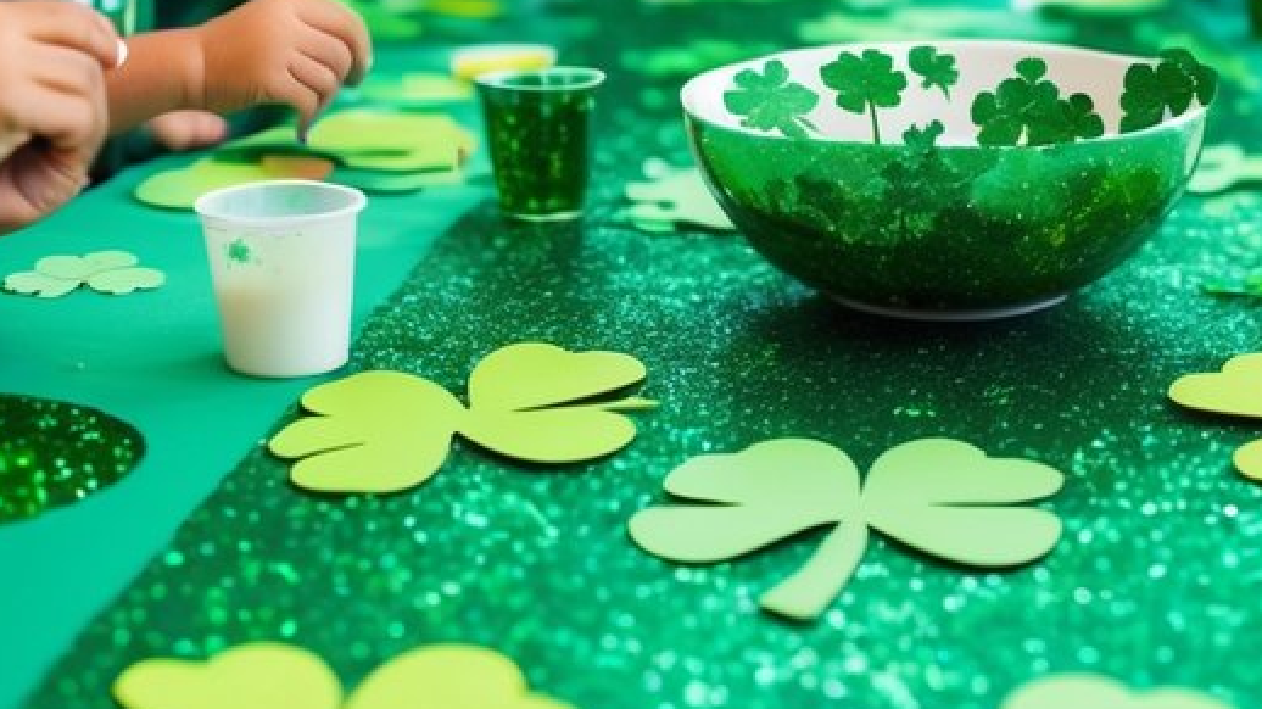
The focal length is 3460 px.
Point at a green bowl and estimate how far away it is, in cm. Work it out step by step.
Position in the image: (948, 164)
Edge pixels: (700, 164), (1190, 164)
Apparent size = 1190 - 700 = 490 px
Real size ≈ 21.5 cm
Distance = focal length · real size / apparent size = 3460 · 21.5 / 490 = 151.8 cm
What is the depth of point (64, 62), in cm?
139.0
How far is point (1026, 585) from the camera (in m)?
1.242
